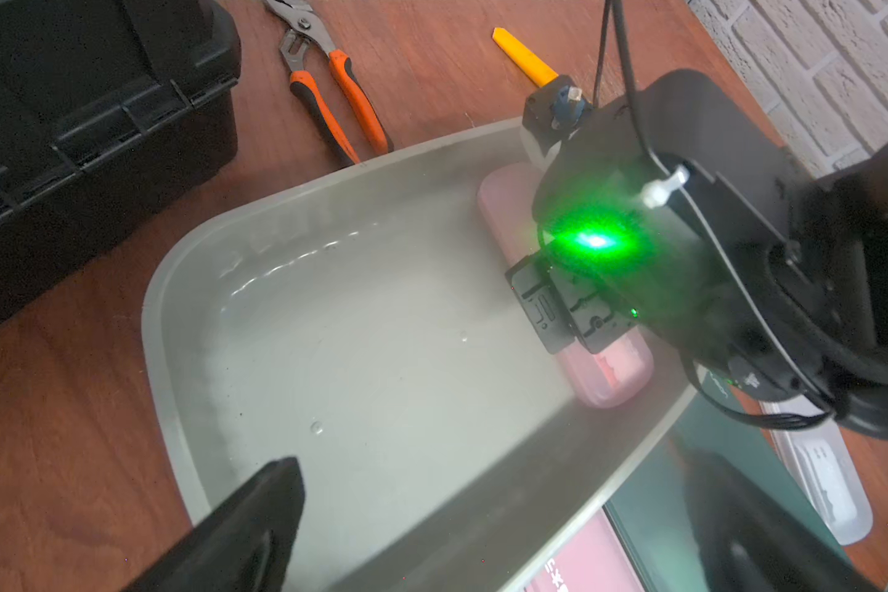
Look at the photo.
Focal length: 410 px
distance from fingertips to the black toolbox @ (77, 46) (cm) ... 23.6
